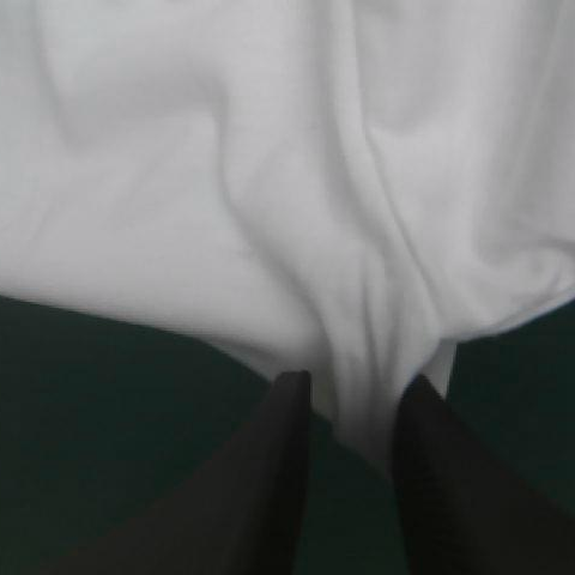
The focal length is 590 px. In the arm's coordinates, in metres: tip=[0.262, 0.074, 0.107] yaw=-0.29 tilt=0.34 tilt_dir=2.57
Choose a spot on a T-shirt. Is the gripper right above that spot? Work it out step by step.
T-shirt: pixel (357, 300)
Going straight down, the gripper lands at: (352, 413)
Error right in the image ~ -0.001 m
Error up in the image ~ 0.023 m
Image right, in the arm's axes = (cos(yaw), sin(yaw)) = (cos(-0.29), sin(-0.29)) = (0.958, -0.286)
Image up, in the arm's axes = (-sin(yaw), cos(yaw)) = (0.286, 0.958)
Move = error right * image right + error up * image up = -0.001 * (0.958, -0.286) + 0.023 * (0.286, 0.958) = (0.006, 0.022) m
Goal = tip + move = (0.262, 0.074) + (0.006, 0.022) = (0.268, 0.096) m
Length of the move = sqrt(0.006**2 + 0.022**2) = 0.023 m
Lined up (within 0.02 m)? 0.023 >= 0.02, so no
